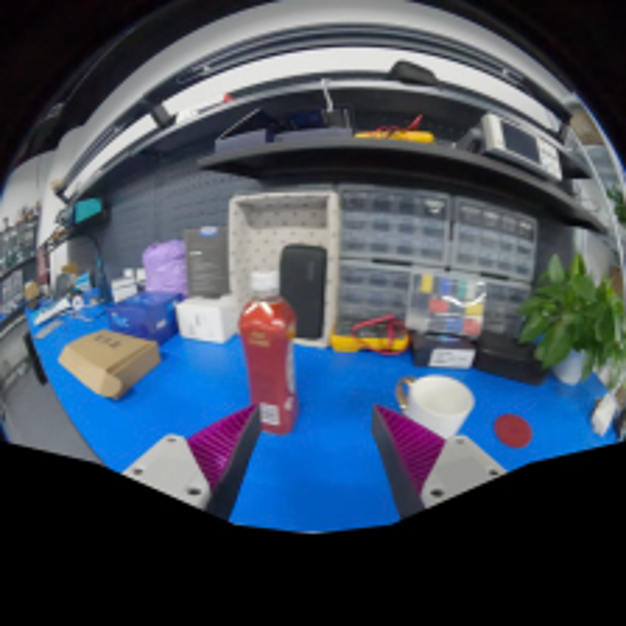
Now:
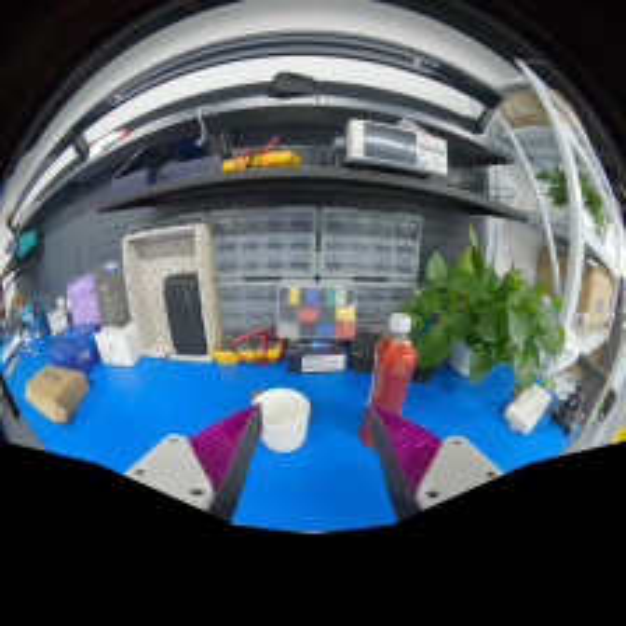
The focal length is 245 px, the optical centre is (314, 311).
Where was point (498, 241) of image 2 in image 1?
[585, 256]
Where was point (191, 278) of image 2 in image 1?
[318, 249]
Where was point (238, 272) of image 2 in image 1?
[367, 252]
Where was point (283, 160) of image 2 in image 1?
[424, 139]
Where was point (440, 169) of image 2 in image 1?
[556, 173]
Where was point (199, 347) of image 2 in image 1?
[314, 330]
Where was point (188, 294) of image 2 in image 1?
[312, 267]
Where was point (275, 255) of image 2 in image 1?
[407, 239]
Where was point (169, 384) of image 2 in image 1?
hidden
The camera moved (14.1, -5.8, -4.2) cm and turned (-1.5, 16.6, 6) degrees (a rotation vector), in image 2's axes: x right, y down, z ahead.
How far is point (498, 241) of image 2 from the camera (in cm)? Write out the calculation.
Same point in image 1: (585, 256)
Lens distortion: too large to triangulate
Depth by eye: about 75.4 cm
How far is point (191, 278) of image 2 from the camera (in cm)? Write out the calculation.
Same point in image 1: (318, 249)
Lens distortion: too large to triangulate
Depth by eye: about 52.8 cm
